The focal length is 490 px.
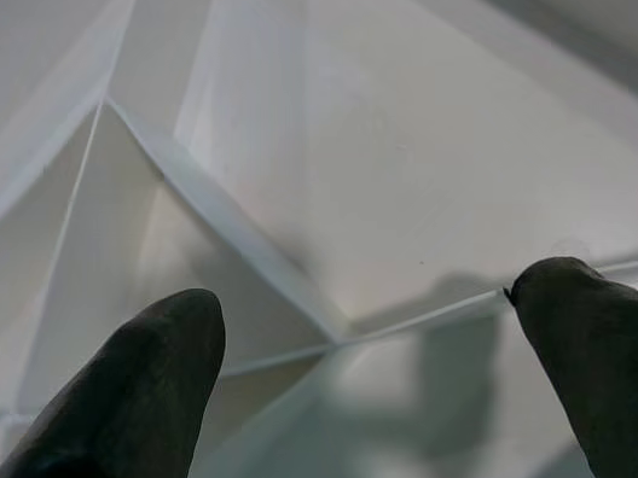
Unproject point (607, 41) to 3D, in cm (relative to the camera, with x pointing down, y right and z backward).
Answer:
(-5.5, 8.0, -13.5)

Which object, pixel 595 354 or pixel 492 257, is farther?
pixel 492 257

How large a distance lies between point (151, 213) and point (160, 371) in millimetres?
115

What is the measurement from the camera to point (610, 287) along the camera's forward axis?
0.082 meters

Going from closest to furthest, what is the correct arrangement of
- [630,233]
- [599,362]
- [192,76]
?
[599,362], [630,233], [192,76]

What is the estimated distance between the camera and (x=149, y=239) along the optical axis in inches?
6.86

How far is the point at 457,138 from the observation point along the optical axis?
14.6 cm

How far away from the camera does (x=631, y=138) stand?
12.9 cm

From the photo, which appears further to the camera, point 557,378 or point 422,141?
point 422,141

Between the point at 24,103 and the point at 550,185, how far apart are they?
199mm

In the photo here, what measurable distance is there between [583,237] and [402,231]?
0.158 ft

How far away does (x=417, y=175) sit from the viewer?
0.488ft

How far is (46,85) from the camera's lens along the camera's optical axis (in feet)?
0.653

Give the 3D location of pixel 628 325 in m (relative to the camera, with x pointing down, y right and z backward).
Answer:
(0.013, 0.045, -0.071)

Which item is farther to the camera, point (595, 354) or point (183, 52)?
point (183, 52)

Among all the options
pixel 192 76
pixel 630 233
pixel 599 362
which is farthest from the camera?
pixel 192 76

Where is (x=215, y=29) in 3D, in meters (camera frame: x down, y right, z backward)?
(-0.078, -0.039, -0.183)

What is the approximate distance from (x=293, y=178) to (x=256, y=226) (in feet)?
0.065

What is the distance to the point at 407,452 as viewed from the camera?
13.2 cm

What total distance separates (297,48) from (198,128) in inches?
1.77

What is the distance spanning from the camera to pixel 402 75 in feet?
0.514

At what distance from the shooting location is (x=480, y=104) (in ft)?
0.475

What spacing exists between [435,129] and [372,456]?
0.318ft
